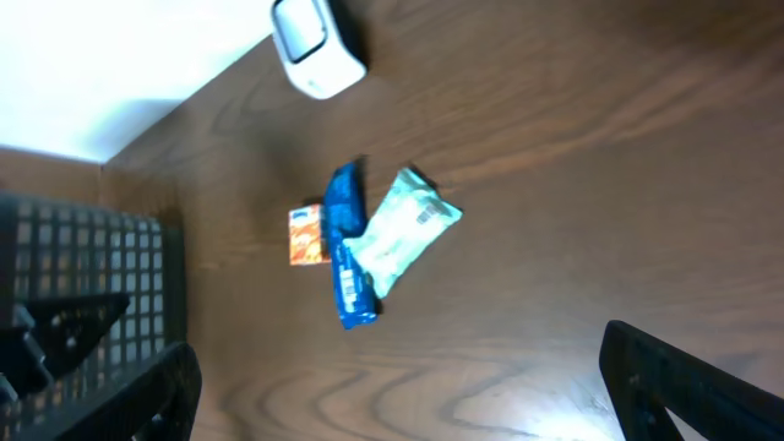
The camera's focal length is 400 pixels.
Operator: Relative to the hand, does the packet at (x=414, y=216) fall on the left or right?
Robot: Right, I think.
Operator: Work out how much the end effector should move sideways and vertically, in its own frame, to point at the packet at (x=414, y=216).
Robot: It's 2.5cm to the right and 9.9cm down in the gripper's frame.
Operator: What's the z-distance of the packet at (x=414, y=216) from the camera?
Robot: I'd estimate 41.5cm.
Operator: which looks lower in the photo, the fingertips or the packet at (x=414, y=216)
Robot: The fingertips are lower in the photo.
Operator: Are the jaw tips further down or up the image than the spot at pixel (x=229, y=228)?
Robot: In the image, the jaw tips appear further down.
